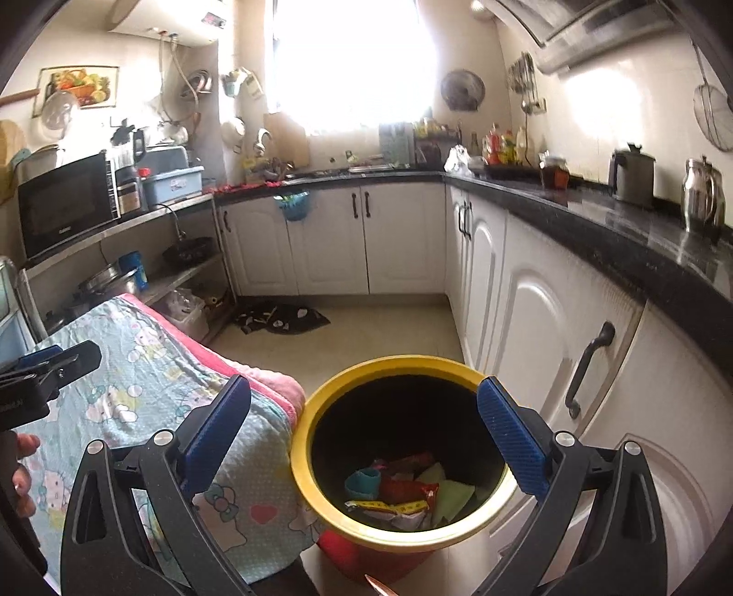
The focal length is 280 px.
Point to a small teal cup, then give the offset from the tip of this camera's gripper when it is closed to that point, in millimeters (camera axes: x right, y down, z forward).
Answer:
(364,483), offset (0, 216, 201)

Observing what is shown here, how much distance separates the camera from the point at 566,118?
0.810 meters

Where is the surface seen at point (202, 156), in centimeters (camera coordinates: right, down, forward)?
(-111.9, -100.3, 152.3)

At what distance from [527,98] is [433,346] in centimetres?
153.0

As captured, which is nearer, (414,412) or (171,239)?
(414,412)

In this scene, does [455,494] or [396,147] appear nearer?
[455,494]

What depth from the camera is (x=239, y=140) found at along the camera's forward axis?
63.89 inches

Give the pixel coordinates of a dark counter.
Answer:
(618, 229)

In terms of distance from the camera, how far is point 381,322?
148.0cm

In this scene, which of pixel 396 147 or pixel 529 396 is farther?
pixel 396 147

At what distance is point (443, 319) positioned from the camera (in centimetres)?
142.0

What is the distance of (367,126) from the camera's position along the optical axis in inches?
64.52

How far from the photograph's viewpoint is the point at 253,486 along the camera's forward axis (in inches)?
8.56

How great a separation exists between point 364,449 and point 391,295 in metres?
1.169

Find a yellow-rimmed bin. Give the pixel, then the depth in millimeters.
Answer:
(316,399), 345 millimeters

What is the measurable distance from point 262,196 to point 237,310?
723 millimetres

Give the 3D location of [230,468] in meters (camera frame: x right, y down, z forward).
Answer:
(-0.124, 0.156, 0.207)

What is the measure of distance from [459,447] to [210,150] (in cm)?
207.0

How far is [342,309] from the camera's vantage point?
1621mm

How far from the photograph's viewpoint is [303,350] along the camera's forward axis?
1.313 m
